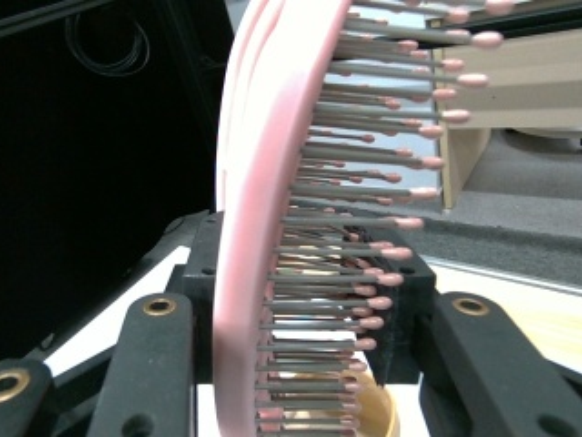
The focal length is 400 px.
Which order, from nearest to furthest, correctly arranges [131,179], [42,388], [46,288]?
[42,388], [46,288], [131,179]

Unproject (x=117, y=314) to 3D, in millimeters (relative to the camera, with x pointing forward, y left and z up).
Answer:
(500, 228, -126)

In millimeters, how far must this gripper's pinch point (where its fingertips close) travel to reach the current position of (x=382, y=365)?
42

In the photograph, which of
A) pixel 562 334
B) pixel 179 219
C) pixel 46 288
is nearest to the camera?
pixel 562 334

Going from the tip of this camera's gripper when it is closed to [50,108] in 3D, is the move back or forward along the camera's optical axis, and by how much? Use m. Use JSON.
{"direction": "forward", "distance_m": 1.023}

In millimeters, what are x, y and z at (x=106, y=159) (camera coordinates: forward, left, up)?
(1318, 641, 205)

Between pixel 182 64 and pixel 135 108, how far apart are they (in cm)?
23.2

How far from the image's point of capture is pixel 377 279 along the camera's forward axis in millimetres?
81

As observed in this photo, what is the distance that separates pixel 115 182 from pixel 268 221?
1448 mm

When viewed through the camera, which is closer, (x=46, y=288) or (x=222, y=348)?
(x=222, y=348)

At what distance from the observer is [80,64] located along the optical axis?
1209mm

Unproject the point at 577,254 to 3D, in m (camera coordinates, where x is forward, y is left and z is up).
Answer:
(1.240, -0.841, -0.105)

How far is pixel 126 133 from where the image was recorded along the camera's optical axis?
1.369m

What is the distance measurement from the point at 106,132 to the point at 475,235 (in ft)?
4.312

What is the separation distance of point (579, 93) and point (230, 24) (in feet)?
3.450

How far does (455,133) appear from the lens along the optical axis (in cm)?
144.6

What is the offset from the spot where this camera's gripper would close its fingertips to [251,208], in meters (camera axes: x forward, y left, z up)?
(-0.050, 0.005, 0.008)

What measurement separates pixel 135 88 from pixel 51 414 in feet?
4.903

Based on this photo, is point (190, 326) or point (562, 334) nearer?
point (190, 326)

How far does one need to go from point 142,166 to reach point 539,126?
4.324 feet

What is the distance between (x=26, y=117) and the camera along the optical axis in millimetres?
1079

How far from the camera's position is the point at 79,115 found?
121.6cm

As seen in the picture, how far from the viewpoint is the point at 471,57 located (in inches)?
47.87

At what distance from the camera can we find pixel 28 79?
3.523 feet

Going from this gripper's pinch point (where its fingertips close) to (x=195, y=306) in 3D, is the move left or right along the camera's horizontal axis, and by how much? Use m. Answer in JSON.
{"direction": "left", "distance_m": 0.018}

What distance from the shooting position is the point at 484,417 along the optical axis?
5.8cm

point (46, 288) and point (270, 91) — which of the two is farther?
point (46, 288)
